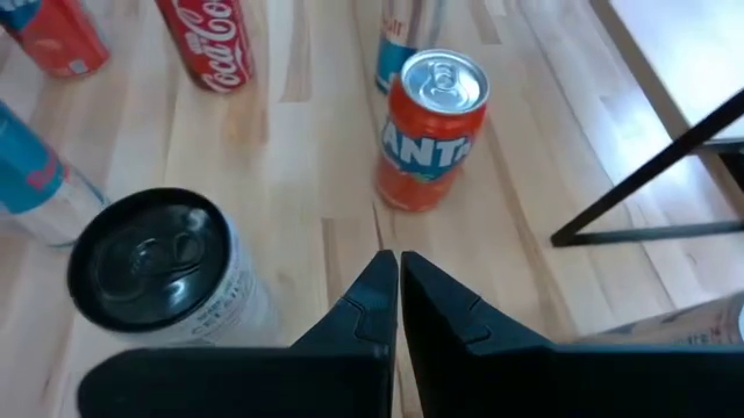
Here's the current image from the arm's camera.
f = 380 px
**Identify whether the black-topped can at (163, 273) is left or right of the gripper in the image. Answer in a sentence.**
Relative to the gripper, the black-topped can at (163, 273) is on the left.

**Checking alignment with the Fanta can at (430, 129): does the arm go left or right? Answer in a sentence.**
In this image, the Fanta can at (430, 129) sits on the gripper's right.

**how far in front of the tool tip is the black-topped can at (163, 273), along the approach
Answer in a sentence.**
In the gripper's forward direction, the gap from the tips to the black-topped can at (163, 273) measures 0.020 meters.

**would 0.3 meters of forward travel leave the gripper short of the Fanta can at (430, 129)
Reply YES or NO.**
NO

